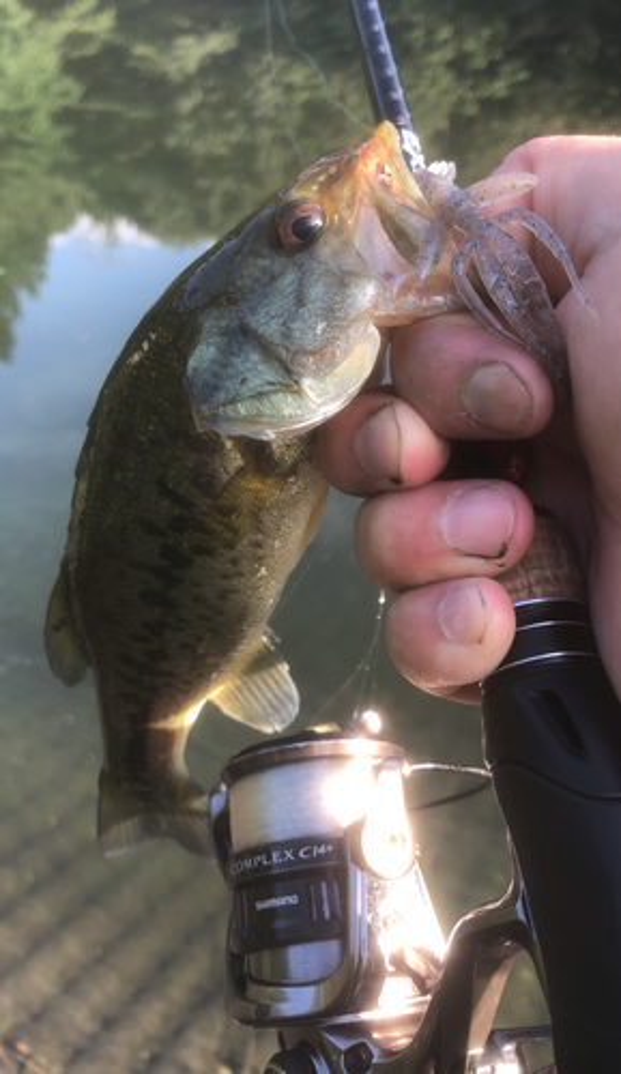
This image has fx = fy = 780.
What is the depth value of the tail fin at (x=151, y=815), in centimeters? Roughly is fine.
It's about 24 cm away.

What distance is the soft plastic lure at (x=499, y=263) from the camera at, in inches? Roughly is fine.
5 in from the camera.

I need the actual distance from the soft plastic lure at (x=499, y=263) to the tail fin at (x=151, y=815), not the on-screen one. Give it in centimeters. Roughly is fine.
I'd say 19 cm.

